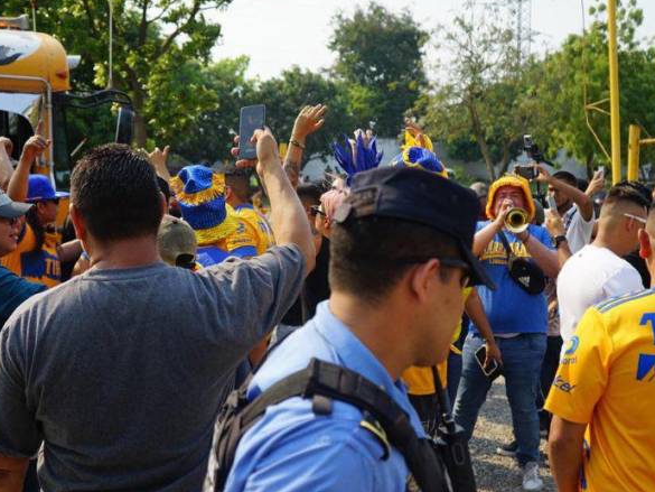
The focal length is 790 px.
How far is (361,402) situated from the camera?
141 centimetres

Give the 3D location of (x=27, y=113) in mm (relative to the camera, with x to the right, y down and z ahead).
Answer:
(-3133, -1379, 8296)

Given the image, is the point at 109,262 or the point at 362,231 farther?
the point at 109,262

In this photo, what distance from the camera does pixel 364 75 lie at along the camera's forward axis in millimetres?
77423

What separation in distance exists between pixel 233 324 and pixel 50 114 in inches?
265

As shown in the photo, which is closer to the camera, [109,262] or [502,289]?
[109,262]

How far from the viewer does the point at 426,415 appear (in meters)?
4.49

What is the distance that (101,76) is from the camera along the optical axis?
16027mm

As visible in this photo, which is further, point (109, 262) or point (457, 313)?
point (109, 262)

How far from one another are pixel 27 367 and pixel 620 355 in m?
1.91

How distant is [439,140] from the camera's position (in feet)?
144

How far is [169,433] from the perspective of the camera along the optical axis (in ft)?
7.83

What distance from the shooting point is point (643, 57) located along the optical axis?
30410 mm

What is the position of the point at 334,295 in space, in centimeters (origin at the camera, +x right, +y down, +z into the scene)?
(1, 11, 169)

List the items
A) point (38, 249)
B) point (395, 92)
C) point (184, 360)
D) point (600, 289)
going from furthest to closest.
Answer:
point (395, 92), point (38, 249), point (600, 289), point (184, 360)

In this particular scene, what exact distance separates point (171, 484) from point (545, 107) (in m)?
35.7

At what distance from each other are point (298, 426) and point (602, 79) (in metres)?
29.0

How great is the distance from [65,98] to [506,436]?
18.8 ft

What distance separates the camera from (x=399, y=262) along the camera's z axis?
63.7 inches

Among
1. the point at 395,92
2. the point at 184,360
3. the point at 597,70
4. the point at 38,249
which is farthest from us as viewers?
the point at 395,92

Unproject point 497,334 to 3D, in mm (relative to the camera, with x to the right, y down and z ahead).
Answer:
(1205, 626, 5538)

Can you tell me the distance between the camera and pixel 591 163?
1270 inches

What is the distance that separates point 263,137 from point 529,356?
332 cm
